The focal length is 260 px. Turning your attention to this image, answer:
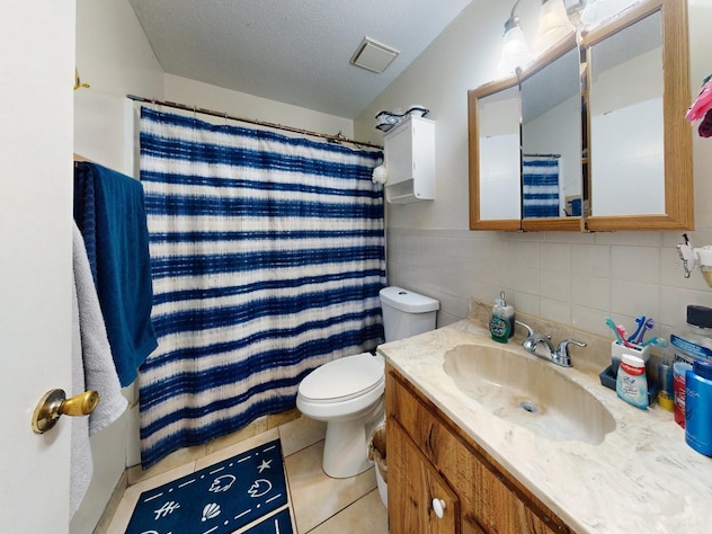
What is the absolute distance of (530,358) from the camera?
90 centimetres

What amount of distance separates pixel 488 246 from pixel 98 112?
167 cm

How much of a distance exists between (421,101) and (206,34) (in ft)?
3.96

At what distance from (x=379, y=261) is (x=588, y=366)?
131 centimetres

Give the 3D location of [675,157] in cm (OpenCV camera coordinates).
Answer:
(78, -27, 62)

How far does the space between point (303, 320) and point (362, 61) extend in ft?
5.44

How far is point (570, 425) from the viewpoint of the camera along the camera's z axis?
75 cm

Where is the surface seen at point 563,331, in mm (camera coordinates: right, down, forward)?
(739, 231, 911)

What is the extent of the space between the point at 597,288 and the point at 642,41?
27.0 inches

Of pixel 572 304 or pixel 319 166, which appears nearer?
pixel 572 304

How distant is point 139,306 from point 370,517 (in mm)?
1305

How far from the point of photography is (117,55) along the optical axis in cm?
111

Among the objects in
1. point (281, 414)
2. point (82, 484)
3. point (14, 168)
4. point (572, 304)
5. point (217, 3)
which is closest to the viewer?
point (14, 168)

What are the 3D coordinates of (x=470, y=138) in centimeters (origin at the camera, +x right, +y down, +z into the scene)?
(50, -56, 112)

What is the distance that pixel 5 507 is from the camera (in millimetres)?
317

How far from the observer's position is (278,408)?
5.48ft

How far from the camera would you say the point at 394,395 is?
2.95ft

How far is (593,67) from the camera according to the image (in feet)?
2.51

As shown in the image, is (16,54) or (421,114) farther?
(421,114)

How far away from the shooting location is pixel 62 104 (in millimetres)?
444

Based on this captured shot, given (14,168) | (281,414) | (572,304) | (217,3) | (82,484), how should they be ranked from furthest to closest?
(281,414) → (217,3) → (572,304) → (82,484) → (14,168)

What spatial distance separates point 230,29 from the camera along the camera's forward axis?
133cm
